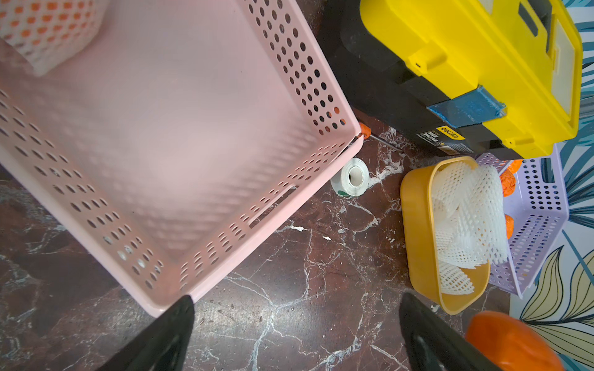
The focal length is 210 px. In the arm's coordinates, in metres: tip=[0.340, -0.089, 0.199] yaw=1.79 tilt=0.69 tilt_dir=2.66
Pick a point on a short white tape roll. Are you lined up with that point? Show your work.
Short white tape roll: at (349, 182)
Where the gripper would land if it went straight down: (243, 251)
Error right in the image: about 0.167 m
Error up in the image: about 0.062 m
Image right, in the arm's axes = (cos(yaw), sin(yaw)) = (cos(1.79), sin(1.79)) = (-0.217, 0.976)
Image up, in the arm's axes = (-sin(yaw), cos(yaw)) = (-0.976, -0.217)
Move = error right * image right + error up * image up = 0.167 * (-0.217, 0.976) + 0.062 * (-0.976, -0.217) = (-0.097, 0.150) m
New position = tip + move = (0.340, -0.089) + (-0.097, 0.150) = (0.243, 0.061) m
Length of the move = sqrt((-0.097)^2 + 0.150^2) = 0.179 m
Lined up (within 0.02 m)? 0.179 >= 0.02, so no
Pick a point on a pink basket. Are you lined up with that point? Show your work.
Pink basket: at (159, 141)
Where the gripper would land if it went straight down: (243, 251)
Error right in the image: about -0.071 m
Error up in the image: about 0.101 m
Image right, in the arm's axes = (cos(yaw), sin(yaw)) = (cos(1.79), sin(1.79)) = (-0.217, 0.976)
Image up, in the arm's axes = (-sin(yaw), cos(yaw)) = (-0.976, -0.217)
Move = error right * image right + error up * image up = -0.071 * (-0.217, 0.976) + 0.101 * (-0.976, -0.217) = (-0.083, -0.091) m
New position = tip + move = (0.340, -0.089) + (-0.083, -0.091) = (0.257, -0.180) m
Length of the move = sqrt((-0.083)^2 + (-0.091)^2) = 0.123 m
Lined up (within 0.02 m)? 0.123 >= 0.02, so no
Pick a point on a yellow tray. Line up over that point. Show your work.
Yellow tray: at (415, 188)
Where the gripper would land if it went straight down: (243, 251)
Error right in the image: about 0.297 m
Error up in the image: about 0.054 m
Image right, in the arm's axes = (cos(yaw), sin(yaw)) = (cos(1.79), sin(1.79)) = (-0.217, 0.976)
Image up, in the arm's axes = (-sin(yaw), cos(yaw)) = (-0.976, -0.217)
Move = error right * image right + error up * image up = 0.297 * (-0.217, 0.976) + 0.054 * (-0.976, -0.217) = (-0.117, 0.278) m
New position = tip + move = (0.340, -0.089) + (-0.117, 0.278) = (0.223, 0.189) m
Length of the move = sqrt((-0.117)^2 + 0.278^2) = 0.302 m
Lined up before the move (within 0.02 m)? 0.302 >= 0.02, so no
